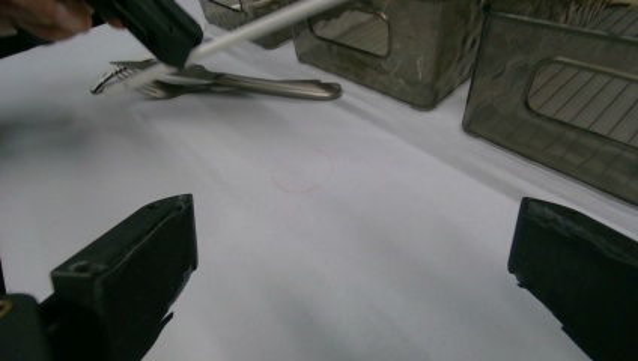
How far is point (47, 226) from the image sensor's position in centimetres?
21.0

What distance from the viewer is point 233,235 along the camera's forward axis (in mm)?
184

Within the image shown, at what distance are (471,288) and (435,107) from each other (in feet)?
0.448

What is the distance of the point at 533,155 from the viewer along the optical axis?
0.615 ft

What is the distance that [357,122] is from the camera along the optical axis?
23.7 cm

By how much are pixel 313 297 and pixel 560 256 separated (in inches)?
4.14

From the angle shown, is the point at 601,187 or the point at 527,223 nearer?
the point at 527,223

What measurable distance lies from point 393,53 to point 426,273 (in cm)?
14.8

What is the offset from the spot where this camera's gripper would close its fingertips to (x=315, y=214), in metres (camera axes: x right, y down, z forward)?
(-0.011, 0.013, 0.074)

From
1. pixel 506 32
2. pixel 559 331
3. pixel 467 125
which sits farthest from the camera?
pixel 467 125

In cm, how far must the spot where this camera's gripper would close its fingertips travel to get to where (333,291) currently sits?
6.2

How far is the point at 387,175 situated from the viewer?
19.9cm

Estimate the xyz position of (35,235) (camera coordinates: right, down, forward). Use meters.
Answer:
(-0.180, 0.035, 0.206)

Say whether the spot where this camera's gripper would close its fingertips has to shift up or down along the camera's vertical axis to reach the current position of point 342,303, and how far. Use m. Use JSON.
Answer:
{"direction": "down", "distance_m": 0.049}

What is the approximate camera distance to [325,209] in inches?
7.38

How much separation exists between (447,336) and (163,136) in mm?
240

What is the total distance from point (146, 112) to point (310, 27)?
0.163m

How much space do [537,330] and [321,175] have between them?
131 mm

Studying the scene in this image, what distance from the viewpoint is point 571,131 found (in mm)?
166

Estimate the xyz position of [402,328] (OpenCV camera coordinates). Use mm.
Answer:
(35, 63, 138)

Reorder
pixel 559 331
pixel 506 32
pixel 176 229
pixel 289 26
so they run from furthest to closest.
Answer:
pixel 289 26, pixel 506 32, pixel 559 331, pixel 176 229

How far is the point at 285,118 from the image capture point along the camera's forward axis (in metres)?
0.254

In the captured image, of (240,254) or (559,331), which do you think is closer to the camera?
(559,331)

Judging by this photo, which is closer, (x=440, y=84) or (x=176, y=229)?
(x=176, y=229)

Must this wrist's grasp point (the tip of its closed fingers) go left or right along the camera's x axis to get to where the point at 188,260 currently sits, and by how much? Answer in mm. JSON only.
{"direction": "left", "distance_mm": 40}

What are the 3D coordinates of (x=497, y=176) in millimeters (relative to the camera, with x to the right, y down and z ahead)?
(102, -2, 186)

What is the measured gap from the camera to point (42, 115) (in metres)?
0.312
